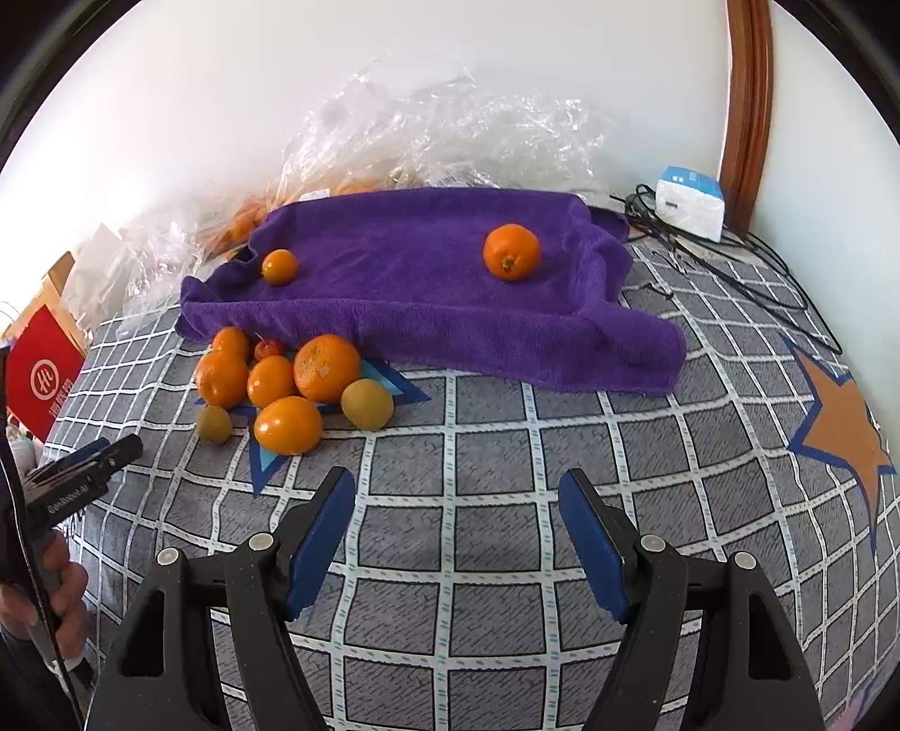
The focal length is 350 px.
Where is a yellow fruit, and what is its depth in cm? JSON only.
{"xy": [367, 402], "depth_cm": 17.2}
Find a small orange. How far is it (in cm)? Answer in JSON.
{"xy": [511, 252], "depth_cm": 22.5}
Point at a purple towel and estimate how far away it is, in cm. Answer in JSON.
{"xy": [392, 275], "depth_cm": 26.9}
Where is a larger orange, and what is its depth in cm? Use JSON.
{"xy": [220, 374], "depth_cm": 18.2}
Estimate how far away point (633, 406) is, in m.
0.174
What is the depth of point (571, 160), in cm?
34.5
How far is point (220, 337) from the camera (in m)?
0.207
